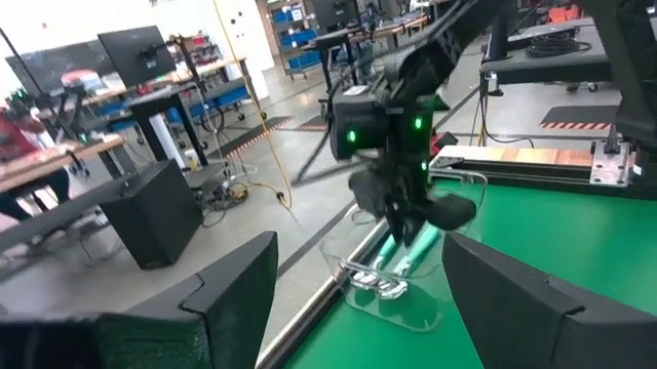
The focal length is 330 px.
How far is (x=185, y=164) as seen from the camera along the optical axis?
3.526 m

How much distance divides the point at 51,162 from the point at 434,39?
2.617m

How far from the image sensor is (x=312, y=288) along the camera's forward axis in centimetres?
178.0

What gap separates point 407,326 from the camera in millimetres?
434

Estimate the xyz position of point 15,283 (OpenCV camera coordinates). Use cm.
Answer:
(-239.6, 72.9, 250.1)

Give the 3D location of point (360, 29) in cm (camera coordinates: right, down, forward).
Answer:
(38.8, -209.5, 437.2)

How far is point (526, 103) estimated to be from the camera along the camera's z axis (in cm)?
325.2

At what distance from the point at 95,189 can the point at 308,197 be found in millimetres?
1508

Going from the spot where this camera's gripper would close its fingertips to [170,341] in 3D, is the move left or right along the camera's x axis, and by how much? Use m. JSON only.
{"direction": "left", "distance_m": 0.033}

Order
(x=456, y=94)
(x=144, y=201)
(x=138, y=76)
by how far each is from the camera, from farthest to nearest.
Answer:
(x=456, y=94), (x=138, y=76), (x=144, y=201)

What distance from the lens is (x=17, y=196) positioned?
267.8 cm

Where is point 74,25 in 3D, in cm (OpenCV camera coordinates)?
(-310.5, -196.6, 397.0)

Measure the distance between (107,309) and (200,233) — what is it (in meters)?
0.784

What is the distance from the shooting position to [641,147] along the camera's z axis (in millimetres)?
522

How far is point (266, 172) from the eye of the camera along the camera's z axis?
3.352 metres

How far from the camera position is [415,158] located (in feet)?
1.379

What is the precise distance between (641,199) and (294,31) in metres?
5.889

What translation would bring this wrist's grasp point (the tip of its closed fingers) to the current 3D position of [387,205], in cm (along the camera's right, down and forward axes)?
(5.9, 0.3, 30.4)

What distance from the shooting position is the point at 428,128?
1.353ft

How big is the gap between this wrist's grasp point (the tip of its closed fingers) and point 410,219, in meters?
0.366

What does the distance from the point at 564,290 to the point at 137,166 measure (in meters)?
2.986

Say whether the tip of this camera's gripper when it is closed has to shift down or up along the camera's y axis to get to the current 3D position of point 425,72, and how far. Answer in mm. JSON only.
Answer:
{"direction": "up", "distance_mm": 150}

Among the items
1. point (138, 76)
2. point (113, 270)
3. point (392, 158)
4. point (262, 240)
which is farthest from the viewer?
point (138, 76)

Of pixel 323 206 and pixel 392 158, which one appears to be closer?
pixel 392 158

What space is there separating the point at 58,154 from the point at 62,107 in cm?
58.9

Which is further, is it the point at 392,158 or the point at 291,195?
the point at 291,195
